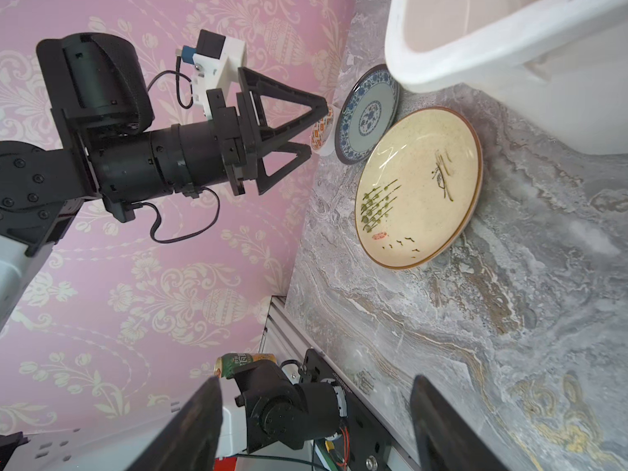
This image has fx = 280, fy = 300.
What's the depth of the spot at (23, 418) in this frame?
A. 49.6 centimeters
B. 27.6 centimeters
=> A
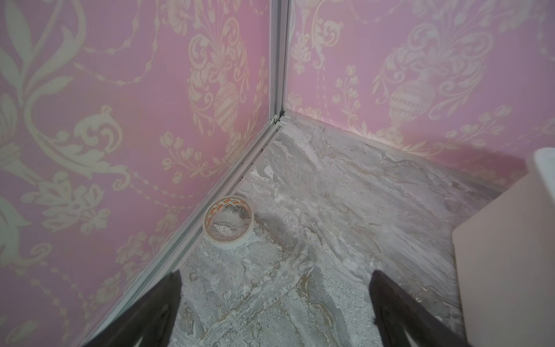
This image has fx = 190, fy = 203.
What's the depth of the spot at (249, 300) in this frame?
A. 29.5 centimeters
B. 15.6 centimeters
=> A
